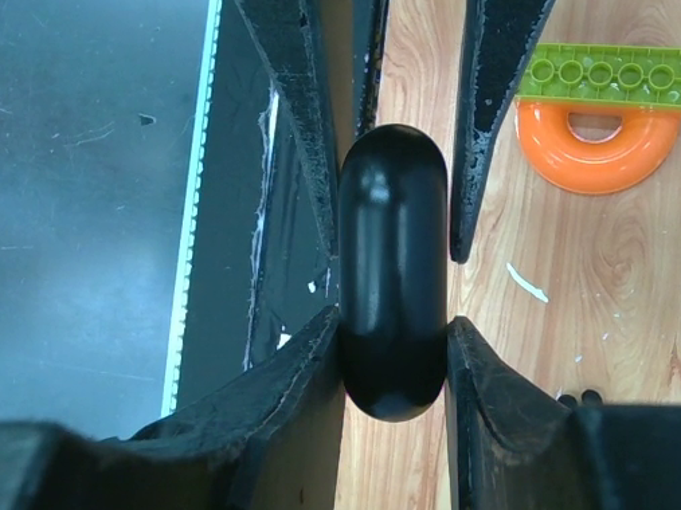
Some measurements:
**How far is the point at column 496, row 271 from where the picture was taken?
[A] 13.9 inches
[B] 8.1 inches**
A

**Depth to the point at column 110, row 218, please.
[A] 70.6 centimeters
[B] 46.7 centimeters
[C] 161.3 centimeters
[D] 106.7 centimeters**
B

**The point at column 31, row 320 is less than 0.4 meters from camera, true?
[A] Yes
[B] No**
B

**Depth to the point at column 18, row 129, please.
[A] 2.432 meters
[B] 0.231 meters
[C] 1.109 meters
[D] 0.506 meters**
D

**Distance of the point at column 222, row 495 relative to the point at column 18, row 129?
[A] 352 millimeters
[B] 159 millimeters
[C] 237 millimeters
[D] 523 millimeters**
D

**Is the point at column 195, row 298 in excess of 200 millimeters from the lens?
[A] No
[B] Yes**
B

